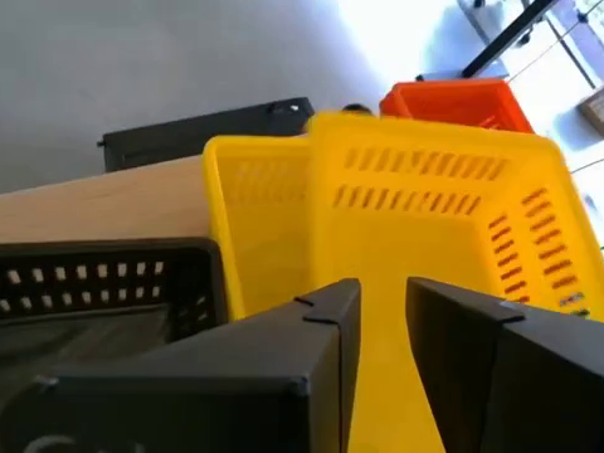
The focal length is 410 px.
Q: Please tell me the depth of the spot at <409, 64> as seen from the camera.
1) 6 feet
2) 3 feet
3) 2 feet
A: 1
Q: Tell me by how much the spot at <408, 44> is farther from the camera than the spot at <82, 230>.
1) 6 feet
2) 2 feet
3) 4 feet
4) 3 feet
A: 1
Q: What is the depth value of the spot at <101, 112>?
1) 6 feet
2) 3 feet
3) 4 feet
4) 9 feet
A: 3
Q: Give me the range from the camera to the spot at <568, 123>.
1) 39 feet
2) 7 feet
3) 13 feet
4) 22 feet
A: 2
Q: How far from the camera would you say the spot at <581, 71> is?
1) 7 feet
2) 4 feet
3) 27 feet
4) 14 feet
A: 1
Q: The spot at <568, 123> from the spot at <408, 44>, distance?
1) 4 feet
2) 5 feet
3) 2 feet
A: 1
